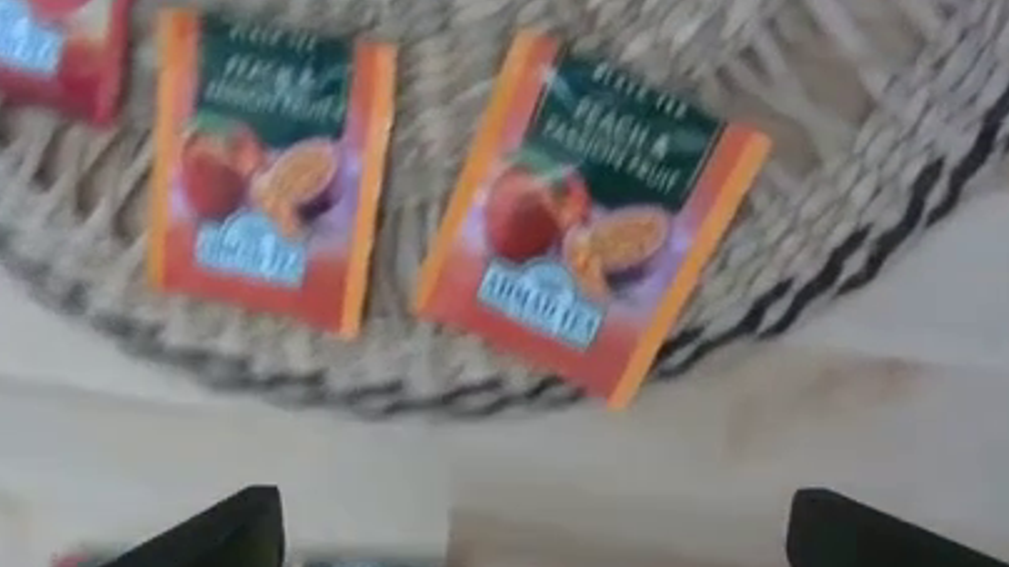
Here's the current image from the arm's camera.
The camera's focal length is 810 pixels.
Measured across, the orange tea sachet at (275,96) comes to 6.4 centimetres.
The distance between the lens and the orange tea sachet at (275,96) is 21.3 centimetres.
